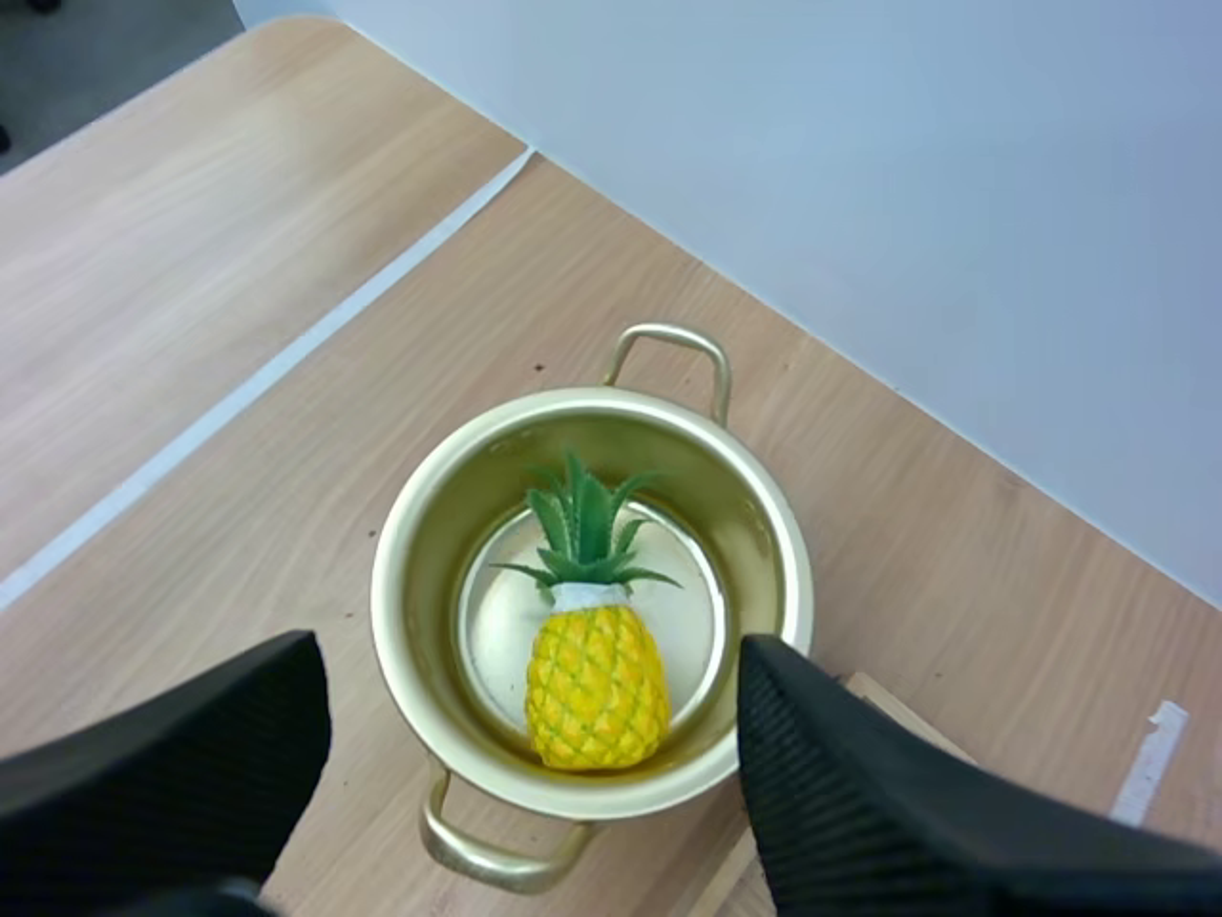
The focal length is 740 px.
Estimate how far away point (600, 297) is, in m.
0.42
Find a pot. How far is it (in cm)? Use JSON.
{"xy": [455, 621], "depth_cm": 32.8}
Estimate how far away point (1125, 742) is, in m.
0.33
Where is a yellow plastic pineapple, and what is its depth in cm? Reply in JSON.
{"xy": [596, 677], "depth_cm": 27.6}
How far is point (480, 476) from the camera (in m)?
0.32
